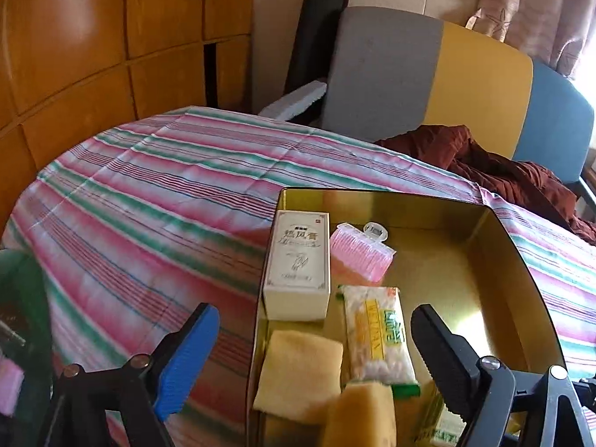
What gripper opening do I need for the white box? -> 53mm
Checking: how far is the dark red cloth from my camera right now? -> 529mm
Which is farther away in this picture, the snack packet or the pink hair roller? -> the pink hair roller
What's the camera depth reading for the gold tray? -> 219mm
Between the pink hair roller at (362, 250) and the white box at (301, 263), what's the distance? -> 73mm
how far is the dark red cloth at (491, 169) from the snack packet at (377, 333) in real life -> 545mm
